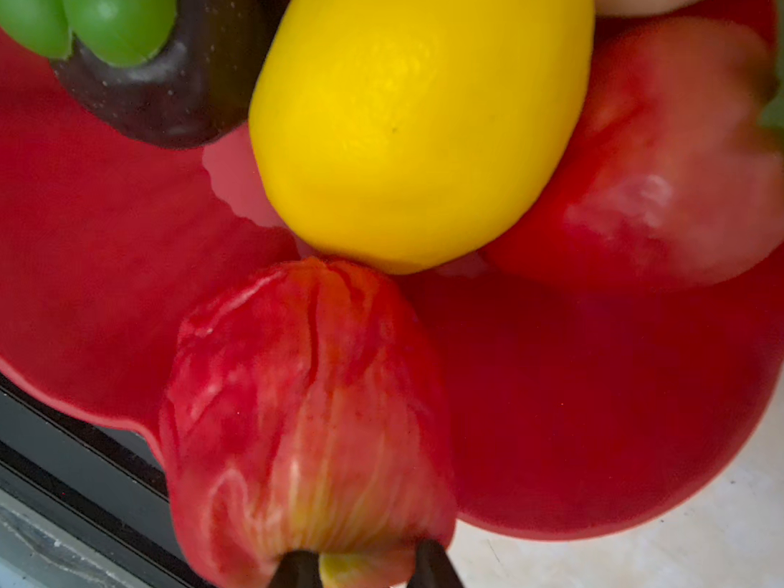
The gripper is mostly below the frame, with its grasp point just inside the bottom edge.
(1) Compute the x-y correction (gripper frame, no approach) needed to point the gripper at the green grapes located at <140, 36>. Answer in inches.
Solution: Left by 1.8 in / up by 3.5 in.
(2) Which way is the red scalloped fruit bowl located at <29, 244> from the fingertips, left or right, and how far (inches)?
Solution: Left by 3.7 in.
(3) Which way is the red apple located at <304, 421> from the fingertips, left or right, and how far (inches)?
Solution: Left by 0.4 in.
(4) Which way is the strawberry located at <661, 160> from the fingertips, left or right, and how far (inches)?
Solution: Right by 2.3 in.
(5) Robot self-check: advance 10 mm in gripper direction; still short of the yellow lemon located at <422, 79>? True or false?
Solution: True.
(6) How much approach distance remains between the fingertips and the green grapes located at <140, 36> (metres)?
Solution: 0.044 m.
